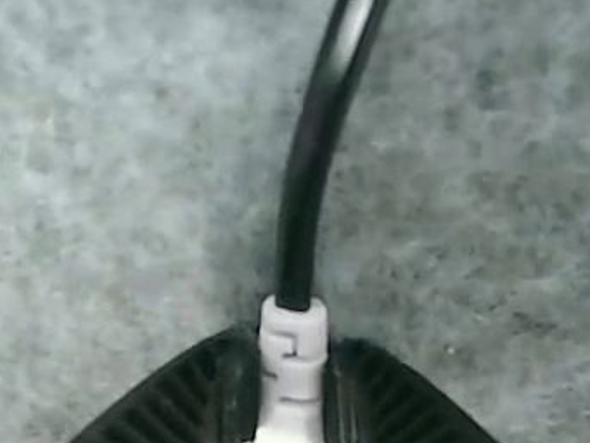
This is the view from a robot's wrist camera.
<question>How far is pixel <583, 25> from where the picture was taken?</question>
<answer>Pixel <583, 25> sits about 3.9 inches away.</answer>
<question>Distance of pixel <519, 269> from the lens?</question>
<answer>4.4 inches, roughly.</answer>
<question>In terms of distance from the camera, does pixel <552, 18> exceed pixel <14, 284>? Return a boolean.</question>
<answer>false</answer>
<question>Guess how far pixel <146, 369> is from the lens.</question>
<answer>Approximately 4.9 inches.</answer>
<question>distance camera pixel <526, 33></question>
<answer>3.9 inches, roughly.</answer>
<question>What's the spatial distance between pixel <14, 284> and pixel <523, 222>?</question>
<answer>They're about 3.0 inches apart.</answer>
<question>How much distance separates the camera from pixel <523, 222>?</question>
<answer>I'd say 4.3 inches.</answer>
<question>If you measured straight from pixel <519, 269> to pixel <552, 18> with a ruler, what would you get?</question>
<answer>The distance is about 1.4 inches.</answer>
